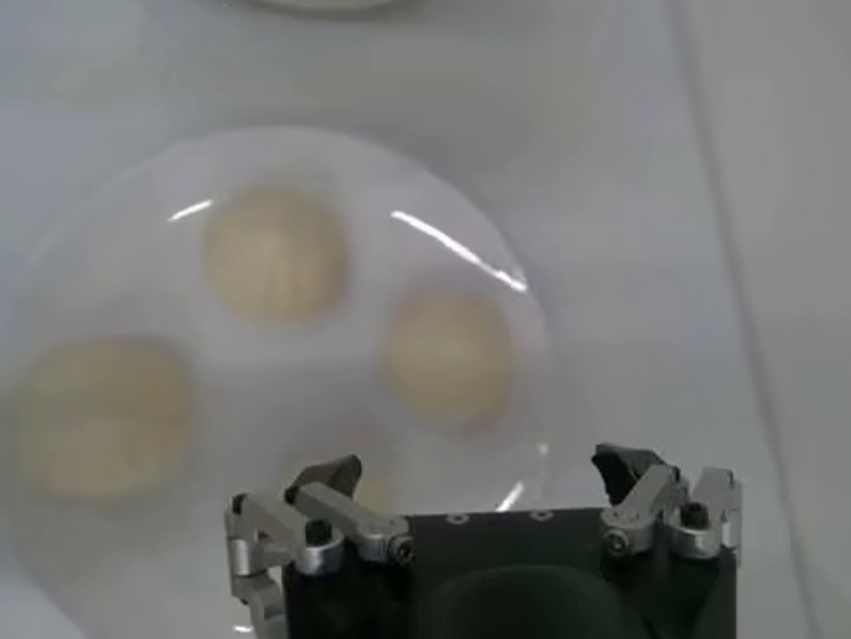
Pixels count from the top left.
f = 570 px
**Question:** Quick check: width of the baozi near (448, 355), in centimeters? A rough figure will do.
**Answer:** 9cm

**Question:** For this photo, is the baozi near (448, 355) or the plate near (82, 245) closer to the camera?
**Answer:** the plate

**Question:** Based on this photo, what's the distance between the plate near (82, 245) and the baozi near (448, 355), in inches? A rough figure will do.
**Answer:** 9in

